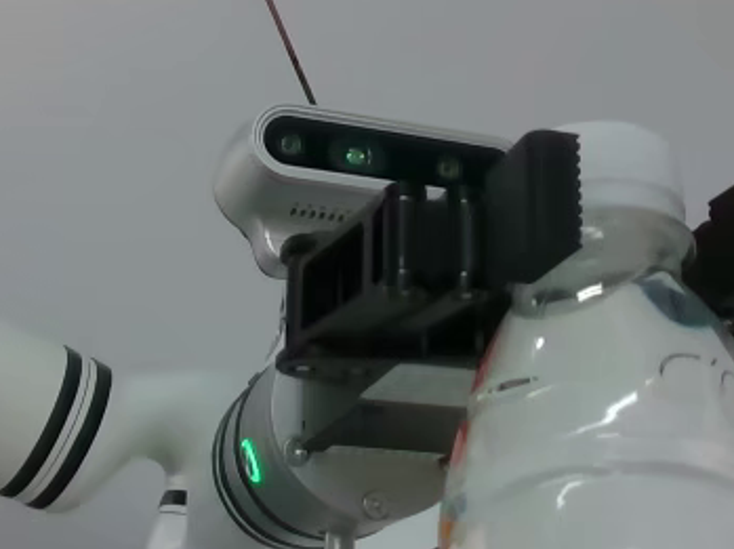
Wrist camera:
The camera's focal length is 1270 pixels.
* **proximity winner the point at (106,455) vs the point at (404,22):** point at (106,455)
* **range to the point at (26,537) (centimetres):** 82
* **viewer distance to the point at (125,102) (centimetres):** 78
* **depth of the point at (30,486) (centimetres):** 48
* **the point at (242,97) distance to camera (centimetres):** 78
